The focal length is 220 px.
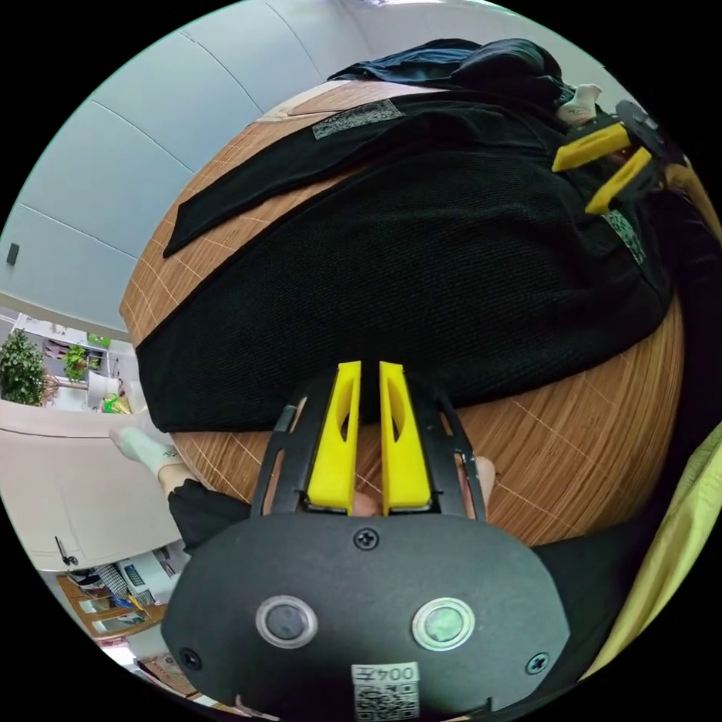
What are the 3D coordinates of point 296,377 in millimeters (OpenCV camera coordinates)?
(-100, 24, 325)

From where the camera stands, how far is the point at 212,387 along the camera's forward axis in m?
0.378

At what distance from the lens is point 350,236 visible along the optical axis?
0.342 metres

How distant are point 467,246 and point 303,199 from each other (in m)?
0.377

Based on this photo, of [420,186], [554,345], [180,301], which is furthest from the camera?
[180,301]

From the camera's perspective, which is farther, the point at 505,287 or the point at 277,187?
the point at 277,187

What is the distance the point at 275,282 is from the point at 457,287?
12.27 inches

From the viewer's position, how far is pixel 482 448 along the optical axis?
250 millimetres

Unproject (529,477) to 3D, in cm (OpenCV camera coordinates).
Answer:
(24.3, 16.6, 22.7)

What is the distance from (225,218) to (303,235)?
373 millimetres

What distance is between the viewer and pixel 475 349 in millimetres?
263

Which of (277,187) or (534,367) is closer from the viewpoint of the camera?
(534,367)

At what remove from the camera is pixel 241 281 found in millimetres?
403

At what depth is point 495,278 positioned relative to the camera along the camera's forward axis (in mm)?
267

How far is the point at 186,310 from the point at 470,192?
687mm

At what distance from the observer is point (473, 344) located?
0.265 m

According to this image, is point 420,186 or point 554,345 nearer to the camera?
point 554,345

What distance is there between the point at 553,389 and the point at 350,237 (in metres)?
0.402

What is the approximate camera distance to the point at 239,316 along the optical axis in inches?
15.25

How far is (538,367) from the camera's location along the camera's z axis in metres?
0.230

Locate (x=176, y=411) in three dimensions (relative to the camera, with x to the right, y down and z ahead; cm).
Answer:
(-43.7, 11.3, 39.7)

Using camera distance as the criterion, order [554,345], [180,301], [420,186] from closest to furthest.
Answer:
[554,345] < [420,186] < [180,301]

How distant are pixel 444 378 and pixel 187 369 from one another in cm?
53.2
